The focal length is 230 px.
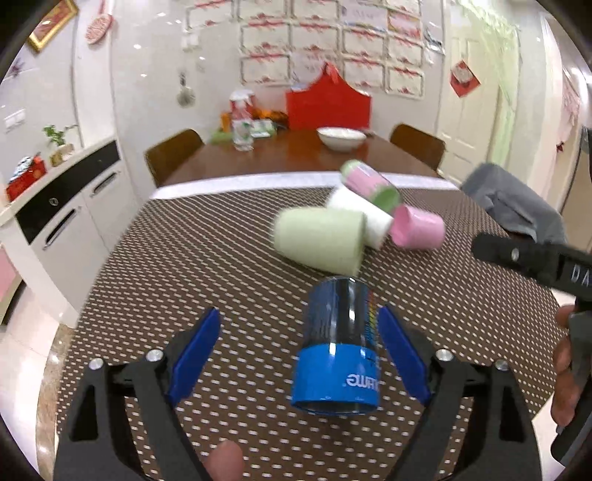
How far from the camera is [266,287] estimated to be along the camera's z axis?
0.27m

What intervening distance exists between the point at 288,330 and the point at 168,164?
2.559ft

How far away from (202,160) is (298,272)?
605 millimetres

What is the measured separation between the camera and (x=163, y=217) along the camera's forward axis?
0.40 metres

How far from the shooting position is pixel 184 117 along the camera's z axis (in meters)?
1.04

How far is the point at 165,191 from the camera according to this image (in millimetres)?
496

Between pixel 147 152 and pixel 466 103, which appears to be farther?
pixel 466 103

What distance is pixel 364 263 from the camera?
0.30m

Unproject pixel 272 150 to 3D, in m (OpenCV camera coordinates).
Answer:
(-0.087, -0.334, 0.730)

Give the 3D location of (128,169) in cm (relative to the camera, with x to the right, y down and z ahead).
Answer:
(-114.2, -52.5, 115.5)

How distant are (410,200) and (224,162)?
535 millimetres

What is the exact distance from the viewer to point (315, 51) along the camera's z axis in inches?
34.98

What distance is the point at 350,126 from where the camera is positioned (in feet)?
3.32

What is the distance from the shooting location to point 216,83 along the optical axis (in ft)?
3.10

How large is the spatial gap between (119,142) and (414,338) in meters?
1.69

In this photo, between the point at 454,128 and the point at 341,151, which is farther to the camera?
the point at 454,128

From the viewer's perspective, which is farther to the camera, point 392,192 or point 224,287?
point 392,192

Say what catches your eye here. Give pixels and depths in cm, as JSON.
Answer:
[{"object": "white cup", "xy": [374, 221], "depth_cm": 29.6}, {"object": "pale green cup", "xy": [320, 237], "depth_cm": 25.0}, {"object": "pink cup", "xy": [418, 228], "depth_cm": 28.5}, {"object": "pink-and-green canister", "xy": [370, 183], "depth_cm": 36.4}, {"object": "dotted tablecloth", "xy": [229, 266], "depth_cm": 29.7}]
